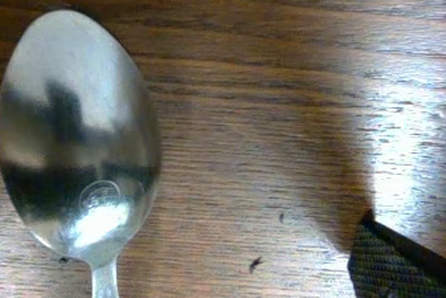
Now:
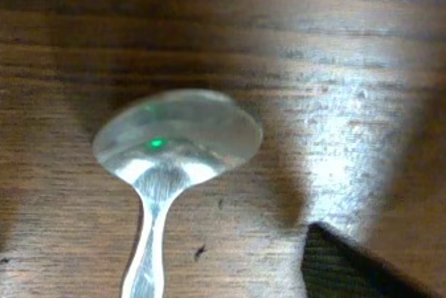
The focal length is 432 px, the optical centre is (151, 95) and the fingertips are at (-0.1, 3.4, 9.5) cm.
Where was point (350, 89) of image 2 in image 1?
[425, 110]
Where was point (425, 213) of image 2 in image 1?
out of view
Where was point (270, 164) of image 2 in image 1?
[337, 180]
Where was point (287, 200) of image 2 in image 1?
[349, 217]
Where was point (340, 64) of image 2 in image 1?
[418, 85]
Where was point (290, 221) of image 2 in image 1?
[350, 239]
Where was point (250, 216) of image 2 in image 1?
[310, 231]
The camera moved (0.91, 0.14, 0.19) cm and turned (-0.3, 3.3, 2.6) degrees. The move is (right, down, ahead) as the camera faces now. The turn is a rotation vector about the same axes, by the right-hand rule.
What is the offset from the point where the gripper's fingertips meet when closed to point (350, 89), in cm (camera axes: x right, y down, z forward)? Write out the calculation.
Same point in image 1: (425, 110)
Lens distortion: small
Corrected for the turn = (425, 110) rotated by (0.3, -3.3, -2.6) degrees = (392, 96)
Shift in x = 392 - 350 = 42 px
Pixels from centre = 392 - 151 = 241 px
Depth = (focal length · move right - pixels from centre · move ahead) / shift = (432 · 0.91 - 241 · 0.19) / 42 = (393.12 - 45.79) / 42 = 347.33 / 42 = 8.3 cm
Right of the camera = (x - centre x) · depth / focal length = (350 - 151) · 8.3 / 432 = 3.8 cm
Down from the camera = (y - centre y) · depth / focal length = (89 - 95) · 8.3 / 432 = -0.1 cm
From the fingertips = (right, down, depth) - fingertips = (3.8, -0.1, 8.3) - (-0.1, 3.4, 9.5) = (3.9, -3.5, -1.2) cm
Would closing now pinch that exact spot? no
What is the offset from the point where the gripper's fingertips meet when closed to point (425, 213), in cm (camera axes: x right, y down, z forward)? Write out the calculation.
Same point in image 1: out of view, so can't triangulate
Depth by eye ≈ 9.9 cm
Right of the camera ≈ 6.4 cm
Down from the camera ≈ 2.8 cm
From the fingertips = (right, down, depth) - fingertips = (6.4, 2.8, 9.9) - (-0.1, 3.4, 9.5) = (6.5, -0.6, 0.4) cm
Would closing now pinch that exact spot? no
